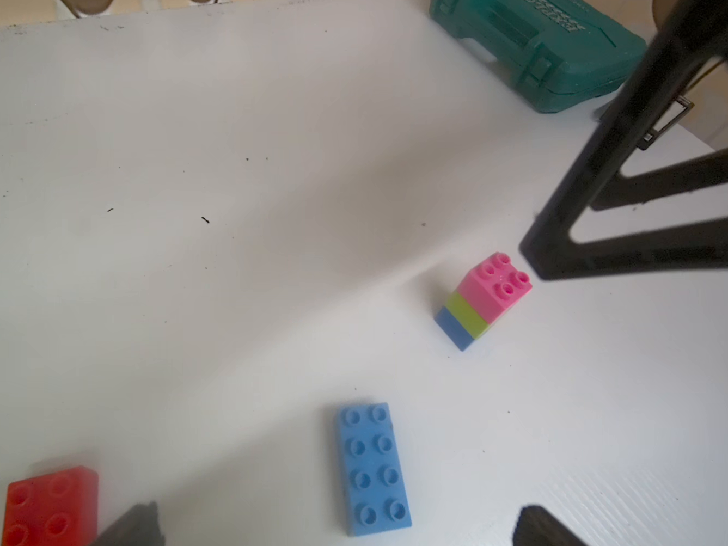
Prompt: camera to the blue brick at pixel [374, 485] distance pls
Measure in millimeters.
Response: Around 198 millimeters.

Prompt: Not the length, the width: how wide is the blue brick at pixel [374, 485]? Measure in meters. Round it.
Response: I'd estimate 0.03 meters.

